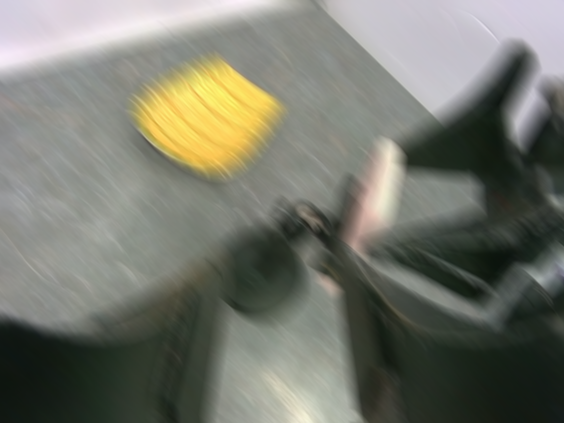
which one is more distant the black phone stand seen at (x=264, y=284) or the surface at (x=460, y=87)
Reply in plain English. Of the black phone stand seen at (x=264, y=284) and the surface at (x=460, y=87), the one sitting further away is the surface at (x=460, y=87).
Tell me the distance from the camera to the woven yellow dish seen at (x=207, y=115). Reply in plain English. In this image, the depth of the woven yellow dish seen at (x=207, y=115) is roughly 533 millimetres.
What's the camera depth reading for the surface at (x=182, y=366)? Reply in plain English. The surface at (x=182, y=366) appears at a camera distance of 84 millimetres.
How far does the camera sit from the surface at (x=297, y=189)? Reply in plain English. The surface at (x=297, y=189) appears at a camera distance of 532 millimetres.
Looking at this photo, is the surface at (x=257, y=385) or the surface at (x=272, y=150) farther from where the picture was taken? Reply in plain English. Between the surface at (x=257, y=385) and the surface at (x=272, y=150), the one lying at greater depth is the surface at (x=272, y=150).
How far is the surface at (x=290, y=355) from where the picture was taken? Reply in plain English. The surface at (x=290, y=355) sits 414 millimetres from the camera.
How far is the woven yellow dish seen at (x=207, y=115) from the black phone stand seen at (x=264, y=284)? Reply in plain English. The black phone stand seen at (x=264, y=284) lies at a distance from the woven yellow dish seen at (x=207, y=115) of about 278 millimetres.
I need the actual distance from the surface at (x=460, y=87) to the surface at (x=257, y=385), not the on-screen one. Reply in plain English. The distance of the surface at (x=460, y=87) from the surface at (x=257, y=385) is about 679 millimetres.
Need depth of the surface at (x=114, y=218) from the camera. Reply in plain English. From the viewpoint of this photo, the surface at (x=114, y=218) is 424 millimetres away.
